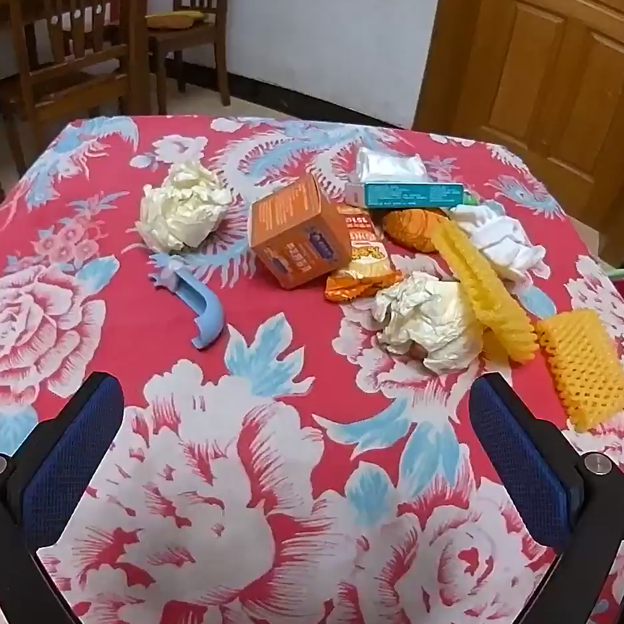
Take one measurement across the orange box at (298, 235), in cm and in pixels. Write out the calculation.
Physical size: about 6.1 cm
Edges: (274, 192), (320, 276)
Size in the image = sqrt((320 - 274)^2 + (276 - 192)^2) = 96 px
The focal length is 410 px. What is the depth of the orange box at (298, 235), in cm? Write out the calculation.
Distance from the camera = focal length * physical size / size in the image = 410 * 6.1 / 96 = 26.1 cm
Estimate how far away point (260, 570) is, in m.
0.142
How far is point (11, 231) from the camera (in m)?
0.289
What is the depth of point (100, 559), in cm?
13.3
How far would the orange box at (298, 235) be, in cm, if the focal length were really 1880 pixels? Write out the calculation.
Distance from the camera = focal length * physical size / size in the image = 1880 * 6.1 / 96 = 119.5 cm
